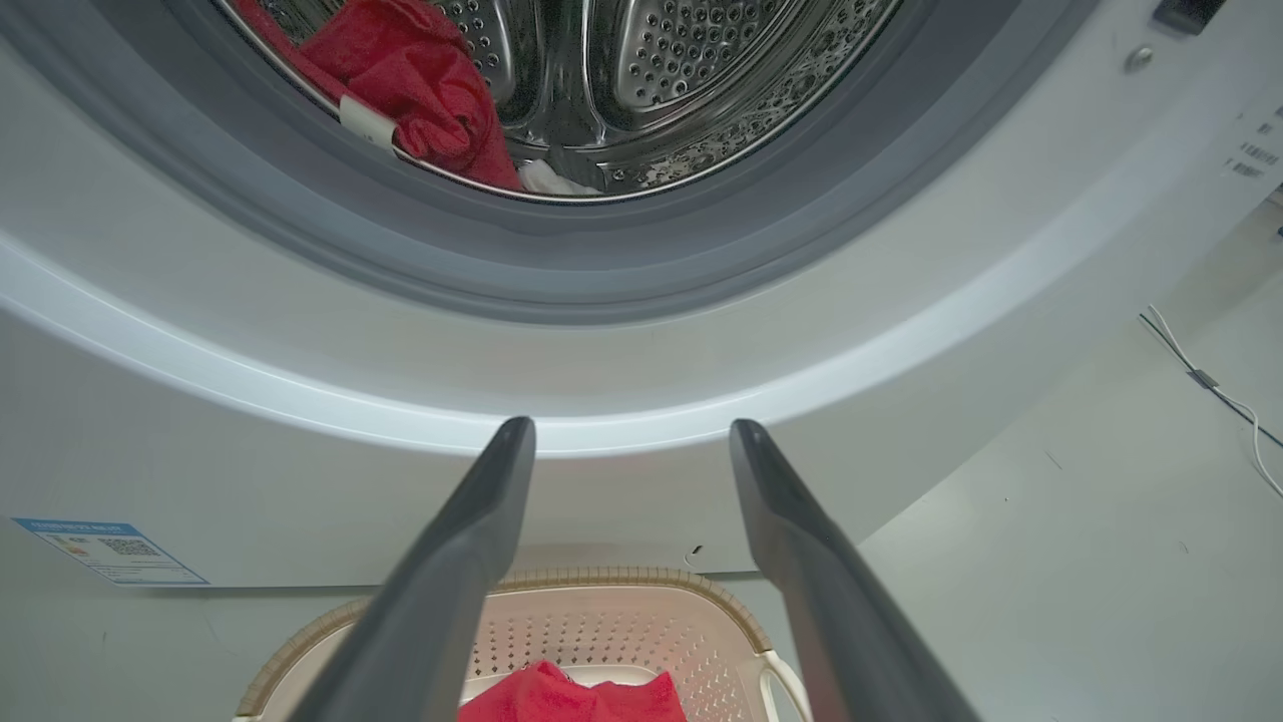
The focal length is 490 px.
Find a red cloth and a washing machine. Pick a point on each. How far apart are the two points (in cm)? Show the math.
Red cloth: at (536, 695), depth ≈ 32.0 cm
Washing machine: at (942, 173), depth ≈ 17.6 cm
Gap across the image ≈ 33.6 cm
Depth gap = 32.0 - 17.6 = 14.4 cm
Total distance = √(gap across the image² + depth gap²) = √(33.6² + 14.4²) = 36.6 cm
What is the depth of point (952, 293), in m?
0.22
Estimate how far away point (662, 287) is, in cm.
19.7
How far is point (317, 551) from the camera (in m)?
0.30
